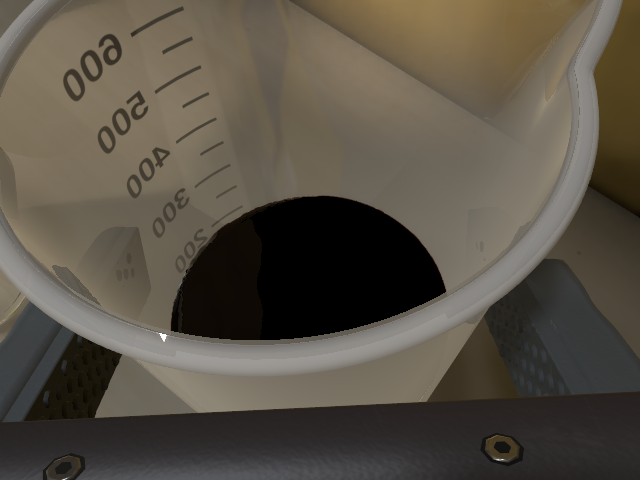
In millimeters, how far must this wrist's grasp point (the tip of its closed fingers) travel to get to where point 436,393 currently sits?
111

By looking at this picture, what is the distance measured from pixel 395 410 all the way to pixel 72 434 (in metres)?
0.040

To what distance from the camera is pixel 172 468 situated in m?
0.069

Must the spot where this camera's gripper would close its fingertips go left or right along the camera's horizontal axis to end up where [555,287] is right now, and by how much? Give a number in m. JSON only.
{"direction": "right", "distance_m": 0.051}

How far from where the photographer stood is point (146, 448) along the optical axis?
7.2 centimetres

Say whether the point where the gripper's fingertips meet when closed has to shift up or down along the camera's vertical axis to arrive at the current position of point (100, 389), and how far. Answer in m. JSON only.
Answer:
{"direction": "down", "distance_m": 0.029}

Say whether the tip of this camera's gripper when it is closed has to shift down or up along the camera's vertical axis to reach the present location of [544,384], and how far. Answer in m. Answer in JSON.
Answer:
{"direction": "down", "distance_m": 0.023}

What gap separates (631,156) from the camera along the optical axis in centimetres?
26.5

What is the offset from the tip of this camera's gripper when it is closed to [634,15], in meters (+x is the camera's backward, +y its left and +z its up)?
(-0.059, -0.121, 0.086)

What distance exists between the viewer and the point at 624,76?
242 mm

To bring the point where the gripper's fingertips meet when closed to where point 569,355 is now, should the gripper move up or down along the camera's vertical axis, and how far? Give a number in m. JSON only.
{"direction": "down", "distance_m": 0.017}

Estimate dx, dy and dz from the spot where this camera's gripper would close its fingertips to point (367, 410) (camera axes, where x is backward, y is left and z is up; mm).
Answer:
(88, -10, -19)

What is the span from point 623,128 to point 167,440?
0.815ft

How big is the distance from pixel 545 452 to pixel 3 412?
82mm

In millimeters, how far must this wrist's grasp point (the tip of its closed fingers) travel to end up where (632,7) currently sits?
159

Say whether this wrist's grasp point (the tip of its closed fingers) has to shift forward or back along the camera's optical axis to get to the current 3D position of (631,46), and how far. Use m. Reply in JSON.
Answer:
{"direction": "forward", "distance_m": 0.068}

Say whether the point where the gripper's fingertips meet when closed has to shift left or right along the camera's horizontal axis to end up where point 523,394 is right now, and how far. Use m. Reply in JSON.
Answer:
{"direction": "right", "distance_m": 0.044}

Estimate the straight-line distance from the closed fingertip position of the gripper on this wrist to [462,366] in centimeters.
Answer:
11.6

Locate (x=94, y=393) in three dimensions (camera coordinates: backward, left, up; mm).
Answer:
(-124, 46, -32)

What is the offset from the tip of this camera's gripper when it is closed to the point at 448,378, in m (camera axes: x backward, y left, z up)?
(-0.082, -0.057, -0.054)
